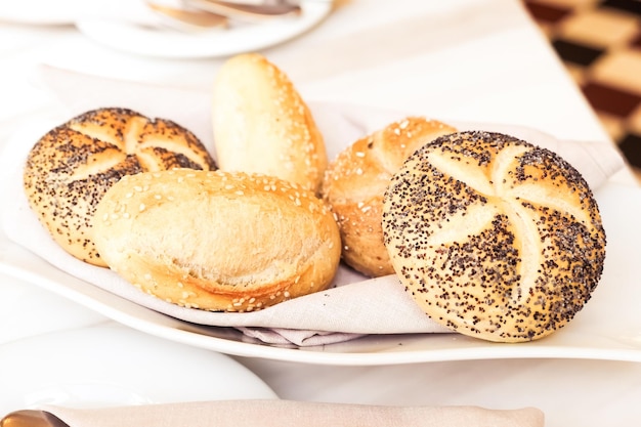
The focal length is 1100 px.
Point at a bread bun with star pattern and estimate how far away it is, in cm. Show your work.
Location: (495, 236)
Edge pixels: (394, 174), (589, 295)
Size in pixels = sqrt((589 - 394)**2 + (295 - 174)**2) = 229 px
Actual size ~ 9.9 cm
Distance = focal length * actual size / size in pixels = 1100 * 9.9 / 229 = 47.6 cm
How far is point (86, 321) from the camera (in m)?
0.519
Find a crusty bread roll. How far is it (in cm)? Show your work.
Location: (218, 239)
Edge pixels: (93, 224), (339, 251)
Size in pixels = sqrt((339 - 93)**2 + (251 - 224)**2) = 247 px
Actual size ~ 10.8 cm
Distance = focal length * actual size / size in pixels = 1100 * 10.8 / 247 = 48.1 cm
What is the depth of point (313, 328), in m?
0.477
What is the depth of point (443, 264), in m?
0.470
